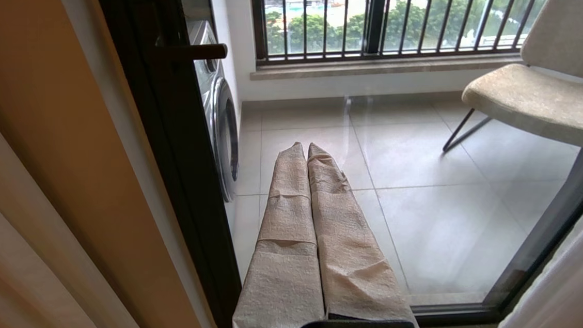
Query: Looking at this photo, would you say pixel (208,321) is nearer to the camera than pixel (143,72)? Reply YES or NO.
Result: NO
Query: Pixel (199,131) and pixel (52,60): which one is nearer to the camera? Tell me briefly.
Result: Checking pixel (199,131) against pixel (52,60), the one with less depth is pixel (52,60).
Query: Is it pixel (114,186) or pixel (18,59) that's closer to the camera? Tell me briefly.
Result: Looking at pixel (114,186) and pixel (18,59), the camera sits closer to pixel (18,59).
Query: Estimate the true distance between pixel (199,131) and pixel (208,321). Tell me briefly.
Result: Pixel (199,131) and pixel (208,321) sit about 549 millimeters from each other.
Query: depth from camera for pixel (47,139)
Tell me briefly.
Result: Pixel (47,139) appears at a camera distance of 456 millimeters.
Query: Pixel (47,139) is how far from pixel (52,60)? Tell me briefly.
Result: Between pixel (52,60) and pixel (47,139), the distance is 120 millimeters.
